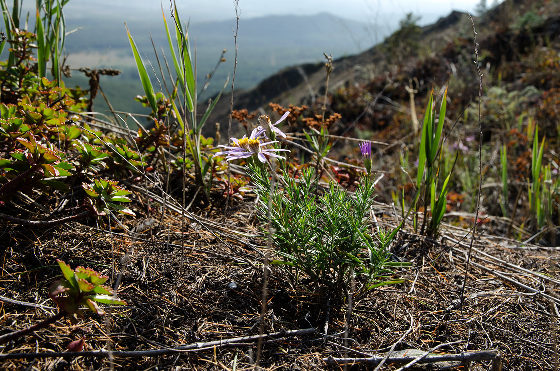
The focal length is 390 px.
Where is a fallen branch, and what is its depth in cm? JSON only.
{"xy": [411, 358], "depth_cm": 24.1}
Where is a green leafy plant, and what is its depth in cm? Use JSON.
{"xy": [189, 100], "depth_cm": 37.2}
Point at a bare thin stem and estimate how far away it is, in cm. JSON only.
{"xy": [479, 166], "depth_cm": 26.0}
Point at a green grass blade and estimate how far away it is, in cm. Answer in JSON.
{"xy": [186, 61], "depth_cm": 34.6}
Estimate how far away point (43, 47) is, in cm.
43.0
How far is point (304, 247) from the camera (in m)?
0.256
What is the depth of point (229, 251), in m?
0.326
